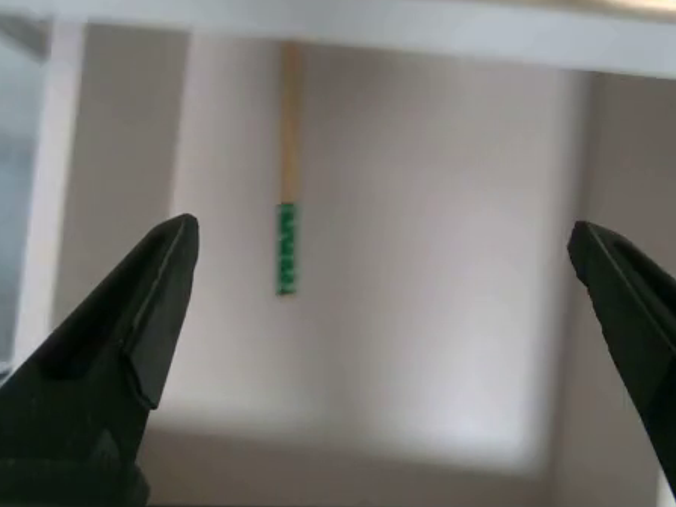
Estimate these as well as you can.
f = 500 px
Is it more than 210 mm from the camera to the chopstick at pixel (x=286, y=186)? yes
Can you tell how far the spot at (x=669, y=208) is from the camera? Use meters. 0.253 m
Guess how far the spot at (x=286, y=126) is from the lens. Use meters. 0.382 m
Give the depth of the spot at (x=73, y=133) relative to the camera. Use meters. 0.267 m
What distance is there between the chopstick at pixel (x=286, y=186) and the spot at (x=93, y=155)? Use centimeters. 14.0 cm
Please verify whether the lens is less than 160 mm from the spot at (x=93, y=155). no
